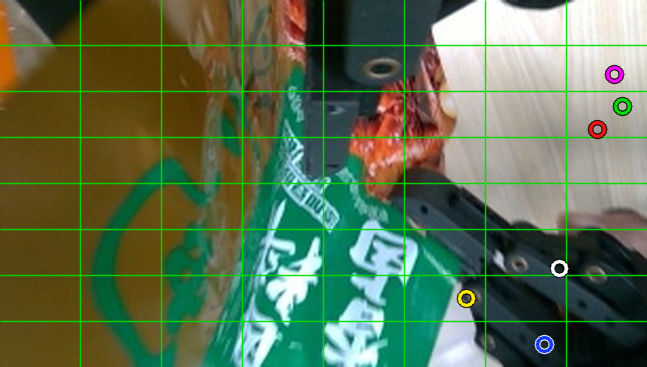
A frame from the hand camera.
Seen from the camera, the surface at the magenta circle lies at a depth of 251mm.
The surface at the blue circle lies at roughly 174mm from the camera.
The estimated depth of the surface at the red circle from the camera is 273mm.
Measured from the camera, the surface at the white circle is 152mm away.
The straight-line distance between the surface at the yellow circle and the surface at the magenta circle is 163mm.
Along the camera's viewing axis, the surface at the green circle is 266mm out.
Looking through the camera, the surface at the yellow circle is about 181mm away.
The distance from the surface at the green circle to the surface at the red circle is 18mm.
